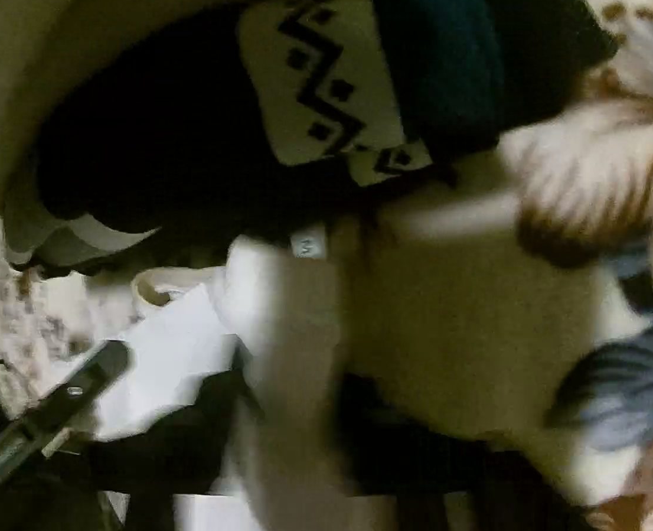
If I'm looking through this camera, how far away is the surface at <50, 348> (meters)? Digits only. 0.334
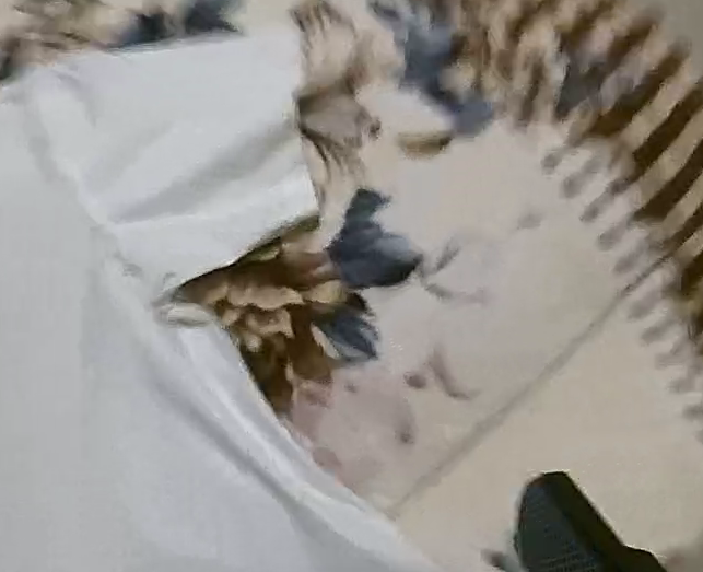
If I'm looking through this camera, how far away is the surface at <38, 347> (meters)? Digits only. 0.413
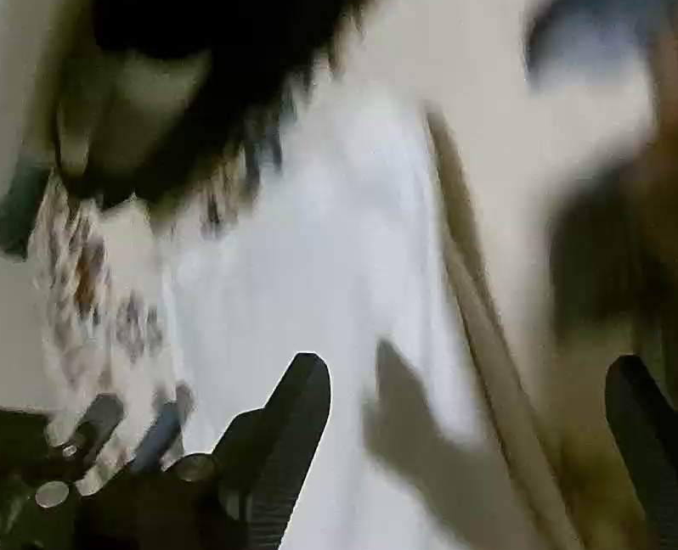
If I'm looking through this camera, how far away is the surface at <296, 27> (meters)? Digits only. 0.186
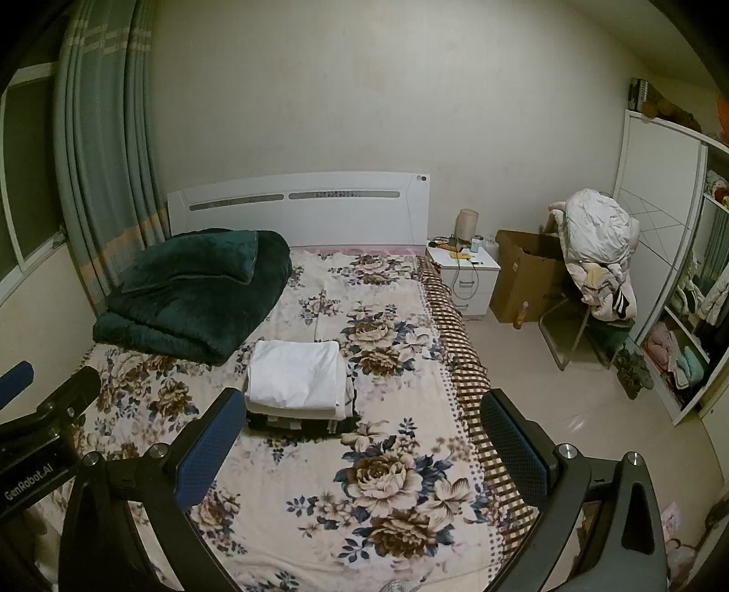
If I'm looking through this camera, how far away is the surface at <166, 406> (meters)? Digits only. 0.835
